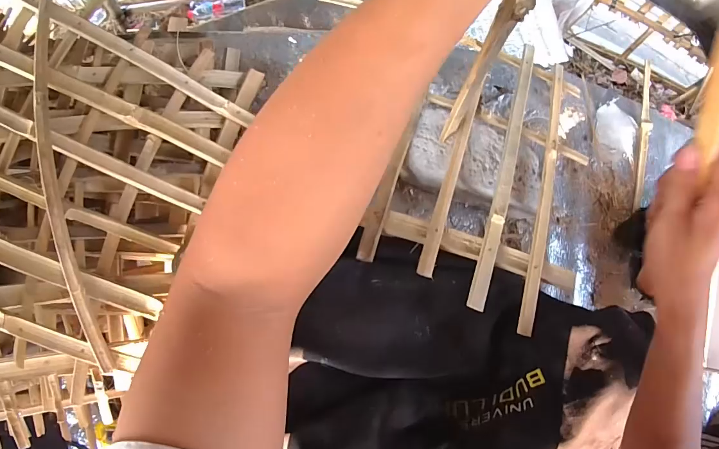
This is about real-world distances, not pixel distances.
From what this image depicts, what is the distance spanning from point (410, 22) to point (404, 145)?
15.72 inches

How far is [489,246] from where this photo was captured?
0.510 metres

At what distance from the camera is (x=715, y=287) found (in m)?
0.531

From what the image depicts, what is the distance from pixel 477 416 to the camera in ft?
1.558

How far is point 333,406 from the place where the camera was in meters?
0.434

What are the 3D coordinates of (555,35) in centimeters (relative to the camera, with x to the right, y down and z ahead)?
(49.6, -54.7, 90.4)

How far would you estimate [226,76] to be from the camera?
0.568m

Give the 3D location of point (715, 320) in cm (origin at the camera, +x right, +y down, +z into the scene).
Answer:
(67.5, 15.5, 51.1)

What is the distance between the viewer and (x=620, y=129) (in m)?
0.705

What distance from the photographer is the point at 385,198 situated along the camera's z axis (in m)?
0.518

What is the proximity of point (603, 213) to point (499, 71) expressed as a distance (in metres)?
0.344

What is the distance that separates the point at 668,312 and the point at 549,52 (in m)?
0.913

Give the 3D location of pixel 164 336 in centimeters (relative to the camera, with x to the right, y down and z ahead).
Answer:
(-9.7, 4.9, 17.0)

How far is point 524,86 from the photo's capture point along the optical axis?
618 millimetres

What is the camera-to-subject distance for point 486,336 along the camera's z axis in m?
0.469
